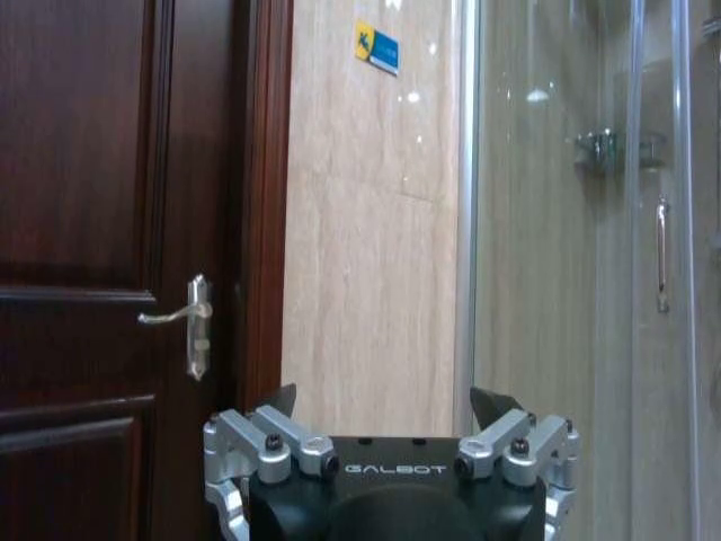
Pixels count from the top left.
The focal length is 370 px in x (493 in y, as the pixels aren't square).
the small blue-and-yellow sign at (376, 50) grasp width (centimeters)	7
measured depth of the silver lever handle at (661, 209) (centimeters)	64
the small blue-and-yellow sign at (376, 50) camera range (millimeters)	815
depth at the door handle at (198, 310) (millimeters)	664
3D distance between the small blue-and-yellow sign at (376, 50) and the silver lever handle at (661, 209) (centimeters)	60
